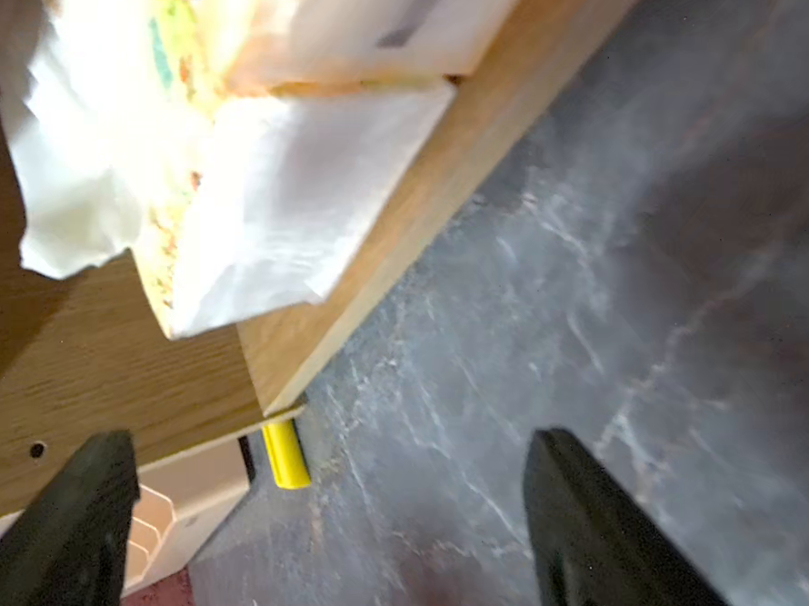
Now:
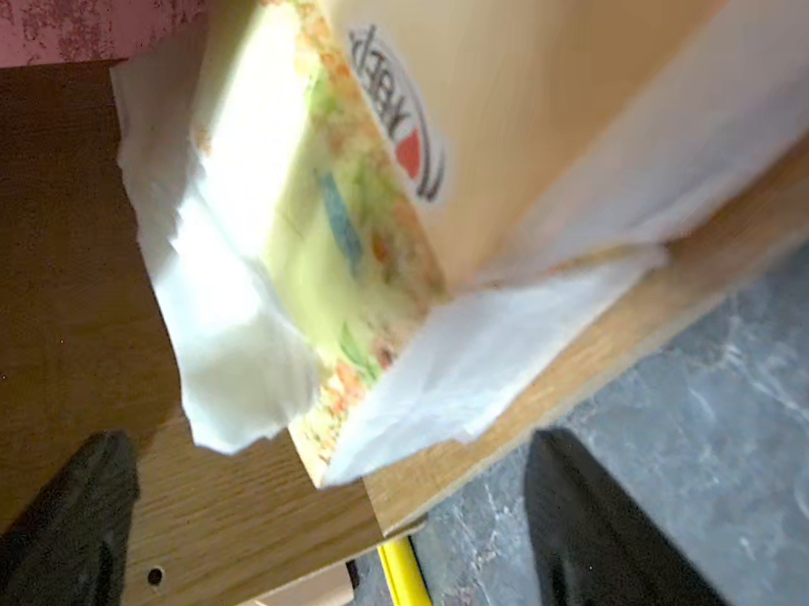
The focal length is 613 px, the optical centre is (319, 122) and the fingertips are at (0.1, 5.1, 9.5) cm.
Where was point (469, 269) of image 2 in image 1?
[233, 64]
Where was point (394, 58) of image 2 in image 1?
out of view
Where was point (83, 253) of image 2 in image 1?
out of view
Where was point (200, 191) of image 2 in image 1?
[52, 51]
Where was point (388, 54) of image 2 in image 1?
out of view
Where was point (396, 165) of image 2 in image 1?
out of view
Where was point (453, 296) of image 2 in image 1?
[232, 100]
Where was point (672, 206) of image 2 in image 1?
[433, 21]
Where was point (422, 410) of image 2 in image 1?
[252, 251]
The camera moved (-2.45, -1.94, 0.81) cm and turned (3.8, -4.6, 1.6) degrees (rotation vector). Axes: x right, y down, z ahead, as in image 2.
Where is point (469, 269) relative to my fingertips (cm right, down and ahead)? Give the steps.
In image 1: (233, 64)
Lens distortion: small
Without the rotation = (233, 64) rotated by (-3.8, 4.6, -1.6) degrees = (282, 107)
Parallax in x = 282 - 469 = -187 px
Pixels from centre = 282 - 319 = -37 px
Depth = (focal length * move right - pixels from centre * move ahead) / parallax = (613 * (-2.45) - (-37) * 0.81) / (-187) = (-1501.85 - (-29.97)) / (-187) = -1471.88 / (-187) = 7.9 cm
Right of the camera = (x - centre x) * depth / focal length = (469 - 319) * 7.9 / 613 = 1.9 cm
Down from the camera = (y - centre y) * depth / focal length = (269 - 122) * 7.9 / 613 = 1.9 cm
Offset = (right, down, depth) - fingertips = (1.9, 1.9, 7.9) - (0.1, 5.1, 9.5) = (1.8, -3.2, -1.6) cm
Between the fingers? no
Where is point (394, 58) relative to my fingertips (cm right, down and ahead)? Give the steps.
In image 1: out of view, so can't triangulate
Depth ≈ 8.3 cm
Right of the camera = (x - centre x) * depth / focal length = (394 - 319) * 8.3 / 613 = 1.0 cm
Down from the camera = (y - centre y) * depth / focal length = (58 - 122) * 8.3 / 613 = -0.9 cm
Offset = (right, down, depth) - fingertips = (1.0, -0.9, 8.3) - (0.1, 5.1, 9.5) = (0.9, -6.0, -1.2) cm
Between the fingers? no
